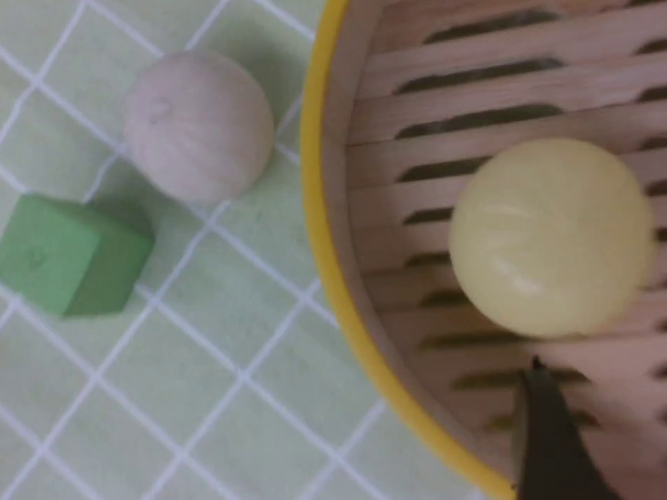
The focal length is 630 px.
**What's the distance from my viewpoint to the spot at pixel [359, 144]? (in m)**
0.195

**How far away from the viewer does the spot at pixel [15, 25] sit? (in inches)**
11.0

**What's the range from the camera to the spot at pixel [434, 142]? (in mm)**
193

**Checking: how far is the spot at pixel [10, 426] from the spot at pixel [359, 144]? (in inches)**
7.8

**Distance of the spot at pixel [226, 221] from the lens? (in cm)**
24.8

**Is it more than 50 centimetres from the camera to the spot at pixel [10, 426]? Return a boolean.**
False

